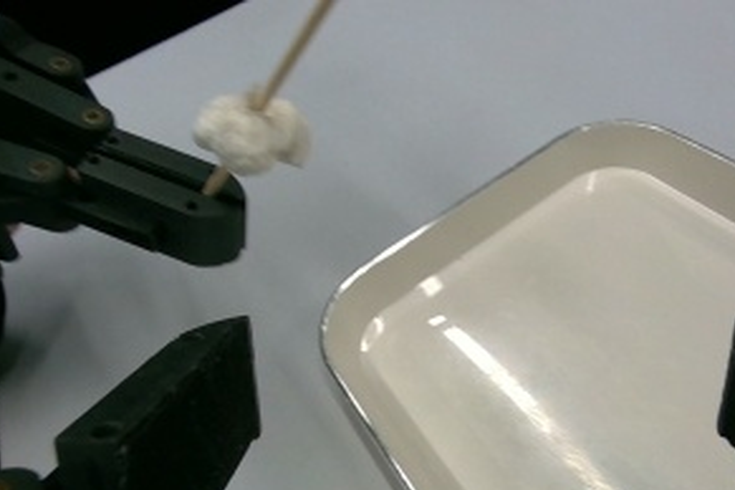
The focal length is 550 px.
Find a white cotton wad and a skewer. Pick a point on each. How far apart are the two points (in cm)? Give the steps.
White cotton wad: at (256, 140), depth ≈ 12.1 cm
Skewer: at (263, 94), depth ≈ 12.5 cm
Gap across the image ≈ 1.2 cm
Depth gap = 12.5 - 12.1 = 0.4 cm
Distance = sqrt(gap across the image^2 + depth gap^2) = sqrt(1.2^2 + 0.4^2) = 1.3 cm
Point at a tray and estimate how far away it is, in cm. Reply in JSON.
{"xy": [526, 334], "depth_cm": 18.4}
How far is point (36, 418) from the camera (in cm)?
21.5
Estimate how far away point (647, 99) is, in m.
0.246
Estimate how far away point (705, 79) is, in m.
0.245
